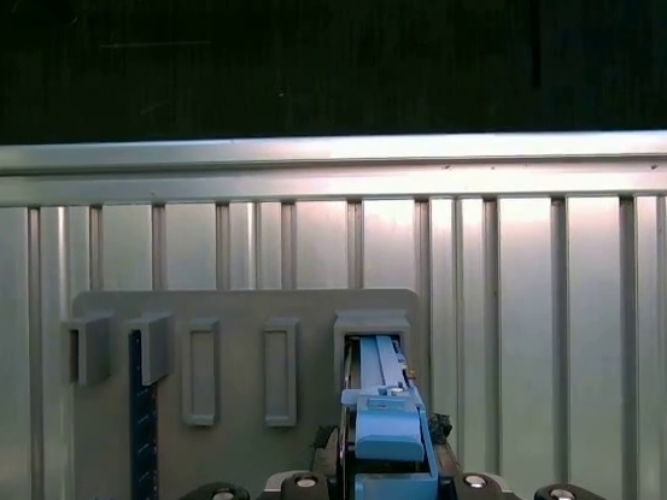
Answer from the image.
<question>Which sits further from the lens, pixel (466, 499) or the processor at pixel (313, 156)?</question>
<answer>I can't answer that: there isn't a processor in the photo.</answer>
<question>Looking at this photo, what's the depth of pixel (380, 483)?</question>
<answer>The camera is 4.8in from pixel (380, 483).</answer>
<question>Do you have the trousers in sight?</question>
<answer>No.</answer>
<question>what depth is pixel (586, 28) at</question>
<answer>Maybe 41.6in.</answer>
